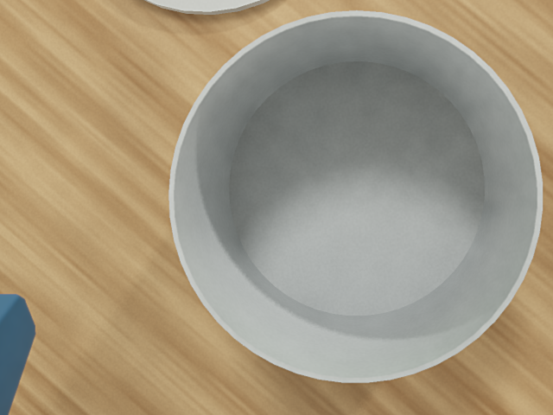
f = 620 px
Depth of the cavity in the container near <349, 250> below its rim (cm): 5 cm
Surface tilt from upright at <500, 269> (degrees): 0°
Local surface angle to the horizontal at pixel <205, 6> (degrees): 1°
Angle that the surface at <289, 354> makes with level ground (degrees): 90°
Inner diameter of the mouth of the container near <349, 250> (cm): 8 cm
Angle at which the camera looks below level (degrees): 81°
